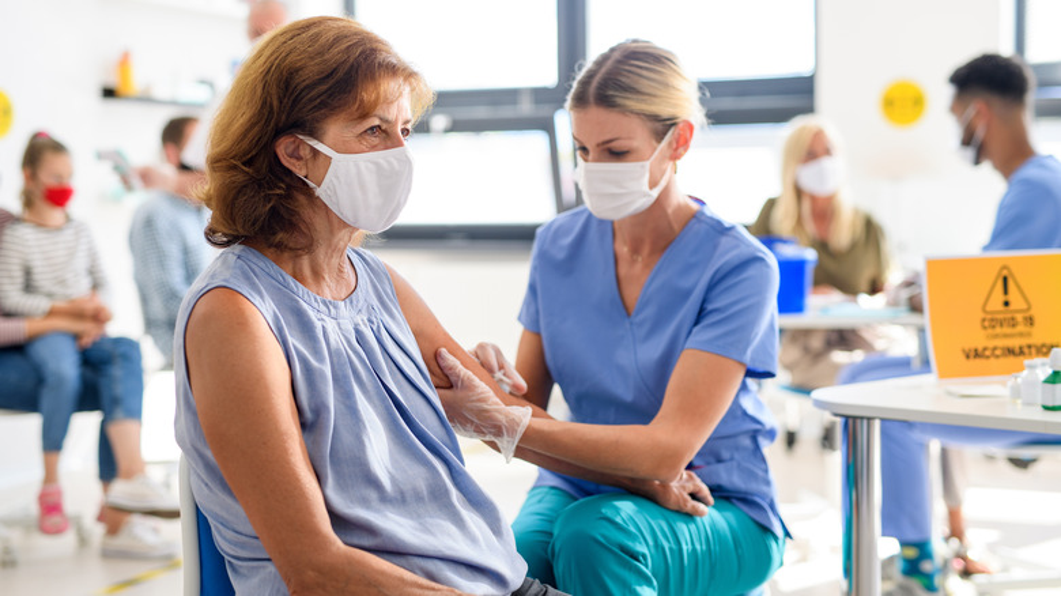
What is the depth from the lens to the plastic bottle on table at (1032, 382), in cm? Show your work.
Edge pixels: (1036, 358), (1028, 405)
Physical size across the line of sight: about 7.6 cm
Size in the image = sqrt((1036 - 1028)^2 + (405 - 358)^2) = 48 px
Focal length: about 980 px
Distance from the camera = focal length * physical size / size in the image = 980 * 7.6 / 48 = 155.2 cm
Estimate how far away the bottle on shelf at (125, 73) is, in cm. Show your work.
Edge pixels: (122, 51), (128, 97)
Physical size across the line of sight: about 19.3 cm
Size in the image = sqrt((128 - 122)^2 + (97 - 51)^2) = 46 px
Distance from the camera = focal length * physical size / size in the image = 980 * 19.3 / 46 = 411.2 cm
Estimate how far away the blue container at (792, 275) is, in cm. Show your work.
Edge pixels: (782, 238), (802, 313)
Physical size across the line of sight: about 22.9 cm
Size in the image = sqrt((802 - 782)^2 + (313 - 238)^2) = 78 px
Distance from the camera = focal length * physical size / size in the image = 980 * 22.9 / 78 = 287.7 cm
